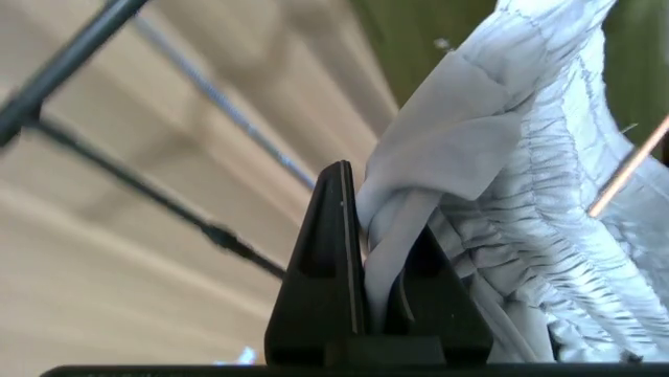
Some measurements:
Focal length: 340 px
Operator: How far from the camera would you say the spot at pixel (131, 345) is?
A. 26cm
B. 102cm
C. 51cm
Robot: B
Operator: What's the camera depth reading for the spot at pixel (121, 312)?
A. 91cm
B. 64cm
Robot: A
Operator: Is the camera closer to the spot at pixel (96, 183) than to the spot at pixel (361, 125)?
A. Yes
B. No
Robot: A
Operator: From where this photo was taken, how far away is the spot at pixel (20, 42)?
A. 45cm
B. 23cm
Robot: A
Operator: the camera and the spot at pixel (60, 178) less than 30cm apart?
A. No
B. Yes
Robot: A
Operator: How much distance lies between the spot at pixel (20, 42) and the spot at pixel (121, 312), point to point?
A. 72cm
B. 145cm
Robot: A
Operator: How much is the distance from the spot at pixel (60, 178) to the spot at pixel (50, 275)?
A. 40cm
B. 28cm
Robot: B
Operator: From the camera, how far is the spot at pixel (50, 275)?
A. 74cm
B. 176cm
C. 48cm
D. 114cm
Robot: A
